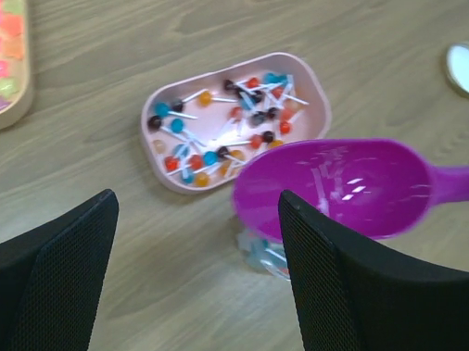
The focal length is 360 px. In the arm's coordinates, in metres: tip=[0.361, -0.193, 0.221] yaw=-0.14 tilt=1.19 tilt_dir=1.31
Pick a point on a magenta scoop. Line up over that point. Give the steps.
Magenta scoop: at (373, 185)
Spot straight below the gripper: (141, 233)
Offset right in the image ~ 0.123 m
Offset up in the image ~ 0.018 m
Image right, in the arm's axes = (cos(yaw), sin(yaw)) = (cos(-0.14), sin(-0.14)) = (0.990, -0.140)
Image up, in the arm's axes = (-sin(yaw), cos(yaw)) = (0.140, 0.990)
Move = offset right * image right + offset up * image up = 0.123 * (0.990, -0.140) + 0.018 * (0.140, 0.990) = (0.124, 0.001) m
New position = tip + move = (0.361, -0.193) + (0.124, 0.001) = (0.485, -0.192) m
Length of the move = sqrt(0.124**2 + 0.001**2) = 0.124 m
Lined up before moving (within 0.02 m)? 0.124 >= 0.02, so no
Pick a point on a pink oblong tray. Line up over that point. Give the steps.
Pink oblong tray: at (310, 123)
Spot straight below the gripper: (141, 233)
Offset right in the image ~ 0.175 m
Offset up in the image ~ 0.120 m
Image right, in the arm's axes = (cos(yaw), sin(yaw)) = (cos(-0.14), sin(-0.14)) = (0.990, -0.140)
Image up, in the arm's axes = (-sin(yaw), cos(yaw)) = (0.140, 0.990)
Move = offset right * image right + offset up * image up = 0.175 * (0.990, -0.140) + 0.120 * (0.140, 0.990) = (0.190, 0.094) m
New position = tip + move = (0.361, -0.193) + (0.190, 0.094) = (0.551, -0.099) m
Length of the move = sqrt(0.190**2 + 0.094**2) = 0.212 m
Lined up before moving (within 0.02 m)? 0.212 >= 0.02, so no
